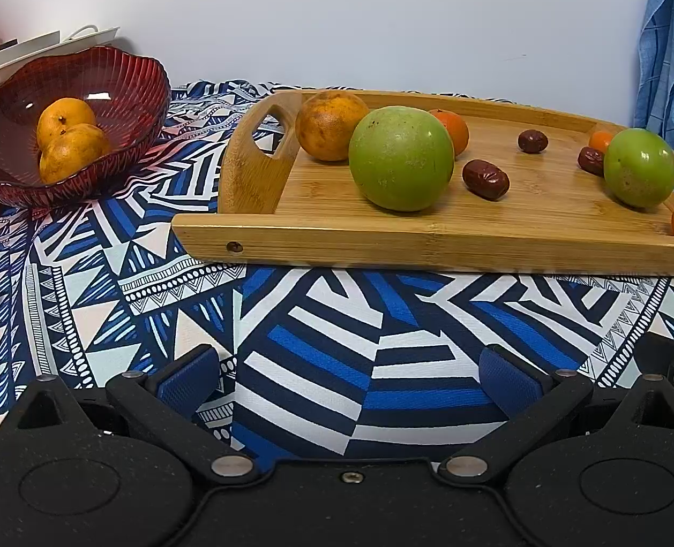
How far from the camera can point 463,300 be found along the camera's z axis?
17.8cm

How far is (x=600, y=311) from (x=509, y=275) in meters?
0.053

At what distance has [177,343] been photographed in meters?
0.165

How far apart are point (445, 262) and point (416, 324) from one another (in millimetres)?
37

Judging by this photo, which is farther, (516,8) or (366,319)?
(516,8)

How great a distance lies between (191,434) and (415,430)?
0.088 m

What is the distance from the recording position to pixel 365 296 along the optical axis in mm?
181

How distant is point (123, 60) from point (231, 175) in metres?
0.277

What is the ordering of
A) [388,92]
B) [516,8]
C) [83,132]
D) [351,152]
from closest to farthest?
[351,152]
[83,132]
[388,92]
[516,8]

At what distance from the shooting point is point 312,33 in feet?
1.804

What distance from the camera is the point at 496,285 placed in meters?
0.186

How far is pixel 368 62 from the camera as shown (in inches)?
22.72

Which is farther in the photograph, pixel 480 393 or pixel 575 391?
pixel 480 393

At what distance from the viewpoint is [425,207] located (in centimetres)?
21.2

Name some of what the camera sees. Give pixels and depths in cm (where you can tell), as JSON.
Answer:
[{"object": "patterned cloth", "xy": [364, 345], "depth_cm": 16.3}, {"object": "large orange", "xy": [330, 124], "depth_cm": 24.4}, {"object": "red bowl", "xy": [5, 173]}]

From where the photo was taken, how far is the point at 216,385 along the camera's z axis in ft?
0.453

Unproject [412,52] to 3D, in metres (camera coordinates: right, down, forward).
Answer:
(0.120, -0.353, 0.563)

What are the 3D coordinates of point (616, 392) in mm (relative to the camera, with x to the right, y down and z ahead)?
(71, 32, 81)
